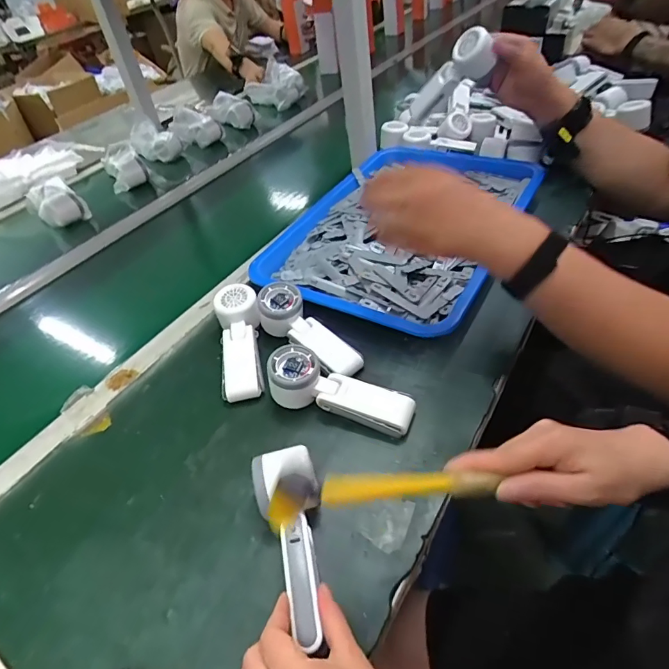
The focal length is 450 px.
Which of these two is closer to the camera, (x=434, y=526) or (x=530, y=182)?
(x=434, y=526)

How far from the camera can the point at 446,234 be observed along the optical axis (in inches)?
18.04

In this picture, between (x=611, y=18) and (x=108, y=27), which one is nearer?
(x=108, y=27)

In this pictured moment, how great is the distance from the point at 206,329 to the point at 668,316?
1.798 feet

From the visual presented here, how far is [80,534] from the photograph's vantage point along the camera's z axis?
1.470ft

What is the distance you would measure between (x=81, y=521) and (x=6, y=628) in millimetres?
98

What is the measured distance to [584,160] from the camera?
2.591 feet

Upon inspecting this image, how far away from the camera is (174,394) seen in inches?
21.89

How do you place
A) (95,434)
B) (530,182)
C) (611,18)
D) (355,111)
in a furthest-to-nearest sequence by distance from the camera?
(611,18) → (355,111) → (530,182) → (95,434)

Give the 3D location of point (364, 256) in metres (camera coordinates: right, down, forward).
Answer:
(0.044, -0.113, 0.650)

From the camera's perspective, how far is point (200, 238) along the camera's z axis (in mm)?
1440

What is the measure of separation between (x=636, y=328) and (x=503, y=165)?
46.9 cm

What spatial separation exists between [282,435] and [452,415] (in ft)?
0.626

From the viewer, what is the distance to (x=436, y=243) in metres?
0.471

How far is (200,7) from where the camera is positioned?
1.639 m

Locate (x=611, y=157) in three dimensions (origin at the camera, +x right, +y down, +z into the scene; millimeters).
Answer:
(510, -327, 824)

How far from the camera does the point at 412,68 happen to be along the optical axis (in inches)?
75.43

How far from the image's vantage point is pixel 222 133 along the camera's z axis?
47.79 inches

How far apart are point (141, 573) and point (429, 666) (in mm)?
332

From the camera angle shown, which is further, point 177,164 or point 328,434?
point 177,164

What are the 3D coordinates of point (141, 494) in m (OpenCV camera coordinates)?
(-0.202, 0.168, 0.470)

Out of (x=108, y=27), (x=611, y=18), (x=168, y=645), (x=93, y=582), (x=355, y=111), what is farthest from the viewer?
(x=611, y=18)

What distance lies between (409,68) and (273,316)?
1.807 m
